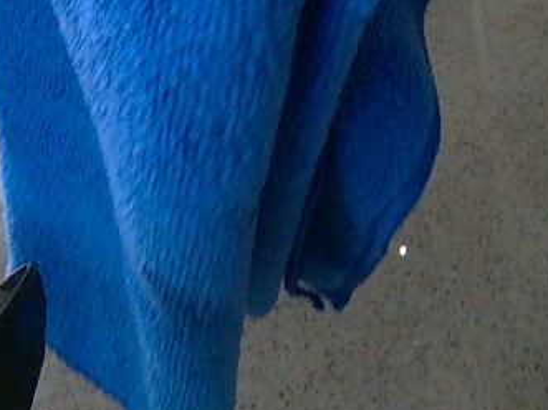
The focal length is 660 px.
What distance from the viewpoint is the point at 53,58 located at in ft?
0.45

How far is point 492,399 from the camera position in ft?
1.06

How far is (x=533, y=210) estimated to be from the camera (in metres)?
0.38

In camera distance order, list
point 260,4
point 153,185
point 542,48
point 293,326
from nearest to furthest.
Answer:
point 260,4, point 153,185, point 293,326, point 542,48

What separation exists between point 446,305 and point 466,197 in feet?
0.25

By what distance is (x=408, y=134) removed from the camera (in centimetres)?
12.5

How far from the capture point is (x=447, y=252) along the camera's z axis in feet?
1.25

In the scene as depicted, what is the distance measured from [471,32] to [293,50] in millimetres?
458

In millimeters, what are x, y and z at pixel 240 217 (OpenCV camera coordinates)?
(-5, 2, 102)

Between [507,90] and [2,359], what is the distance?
0.42 m

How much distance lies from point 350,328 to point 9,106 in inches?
10.20

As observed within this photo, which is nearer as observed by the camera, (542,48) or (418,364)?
(418,364)

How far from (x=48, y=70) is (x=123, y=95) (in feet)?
0.18

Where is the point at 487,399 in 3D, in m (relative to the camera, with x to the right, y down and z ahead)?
(0.100, 0.091, 0.323)

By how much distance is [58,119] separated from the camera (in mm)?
147

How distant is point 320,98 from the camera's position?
9.4cm

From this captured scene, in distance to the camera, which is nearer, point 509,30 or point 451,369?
point 451,369

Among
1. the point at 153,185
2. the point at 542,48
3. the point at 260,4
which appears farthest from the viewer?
the point at 542,48

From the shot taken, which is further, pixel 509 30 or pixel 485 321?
pixel 509 30

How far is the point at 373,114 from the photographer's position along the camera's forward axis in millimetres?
120

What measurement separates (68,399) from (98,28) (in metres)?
0.36

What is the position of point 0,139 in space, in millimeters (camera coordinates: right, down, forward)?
(-68, -16, 161)

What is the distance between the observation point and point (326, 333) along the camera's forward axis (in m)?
0.38
